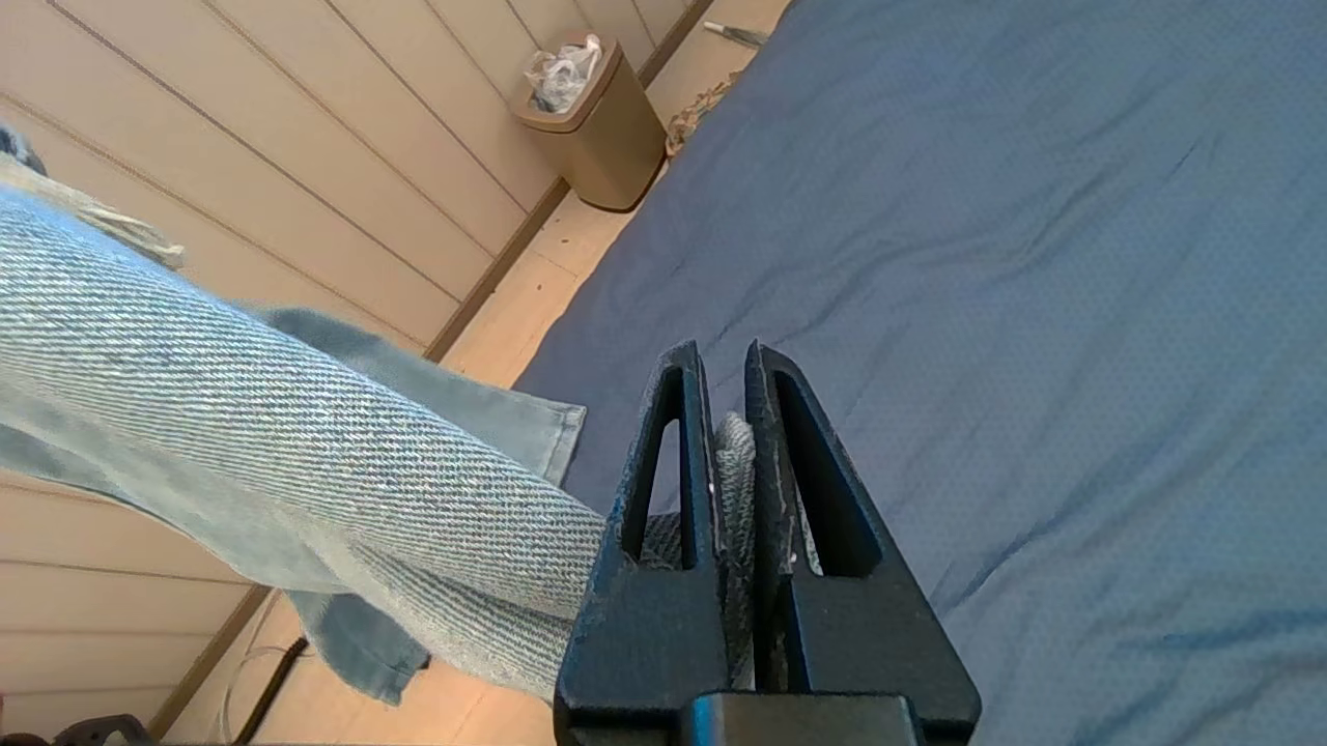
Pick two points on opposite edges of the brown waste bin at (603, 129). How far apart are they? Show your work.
Physical size ≈ 25.5 cm
Opposite edges: (551, 164), (648, 100)
Apparent size = √((648 - 551)² + (164 - 100)²) = 116 px
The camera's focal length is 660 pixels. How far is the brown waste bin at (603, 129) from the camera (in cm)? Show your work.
Distance from the camera = focal length · physical size / apparent size = 660 · 25.5 / 116 = 145.1 cm
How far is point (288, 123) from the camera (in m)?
1.102
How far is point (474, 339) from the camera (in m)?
1.633
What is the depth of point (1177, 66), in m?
0.531
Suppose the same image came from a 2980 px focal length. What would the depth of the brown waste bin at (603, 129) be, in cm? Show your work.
Distance from the camera = focal length · physical size / apparent size = 2980 · 25.5 / 116 = 655.1 cm
